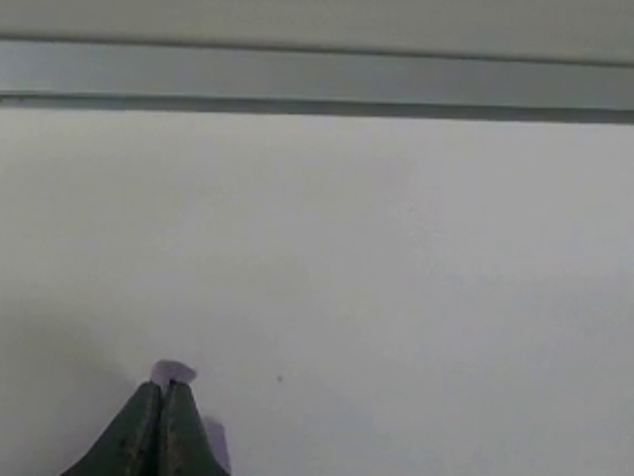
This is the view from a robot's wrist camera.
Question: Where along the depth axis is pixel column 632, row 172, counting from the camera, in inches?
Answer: 16.7 inches

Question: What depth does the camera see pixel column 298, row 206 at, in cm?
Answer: 34.8 centimeters

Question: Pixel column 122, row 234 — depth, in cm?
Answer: 31.5 centimeters

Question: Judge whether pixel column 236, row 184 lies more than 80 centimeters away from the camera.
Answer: no

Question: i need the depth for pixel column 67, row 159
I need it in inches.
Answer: 12.2 inches

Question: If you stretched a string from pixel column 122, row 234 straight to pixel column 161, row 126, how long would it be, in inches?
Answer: 1.8 inches

